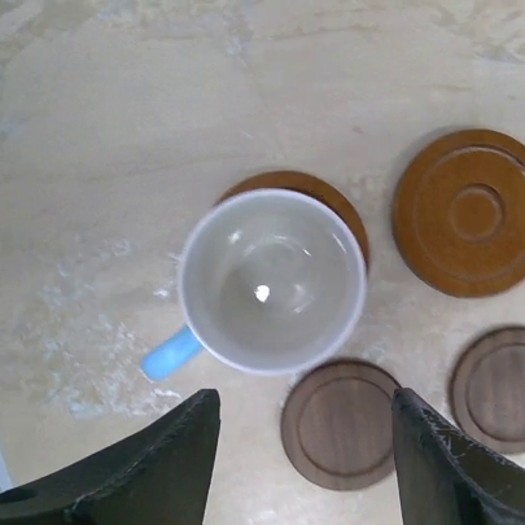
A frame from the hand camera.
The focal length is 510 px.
To fit around the light blue handled mug, the fingers should spread 83 millimeters.
